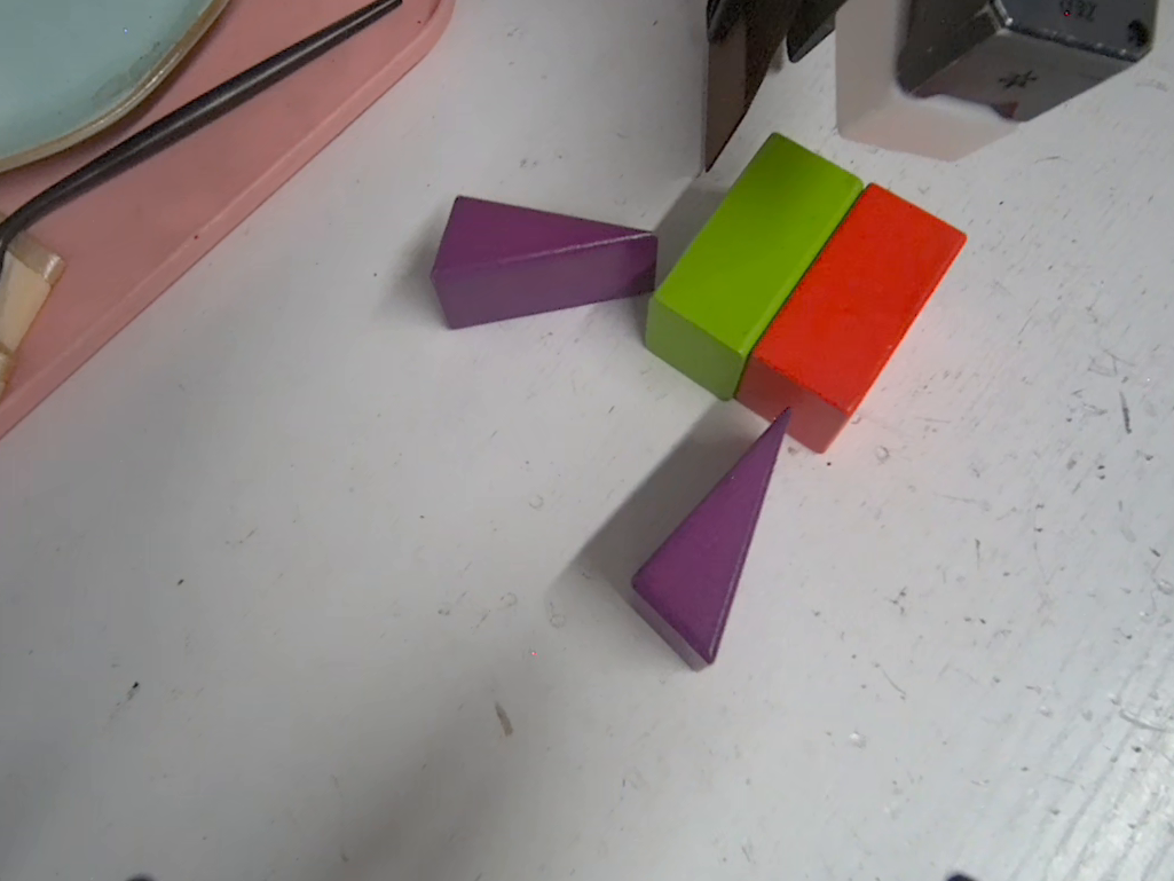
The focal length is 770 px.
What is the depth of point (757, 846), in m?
0.19
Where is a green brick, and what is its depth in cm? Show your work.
Location: (733, 280)
Edges: (700, 233), (793, 290)
Size in the image = √((793 - 700)² + (290 - 233)²) = 109 px
True size ≈ 2.9 cm
Distance from the camera = focal length × true size / size in the image = 770 × 2.9 / 109 = 20.5 cm
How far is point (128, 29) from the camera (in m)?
0.27
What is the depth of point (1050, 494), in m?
0.21
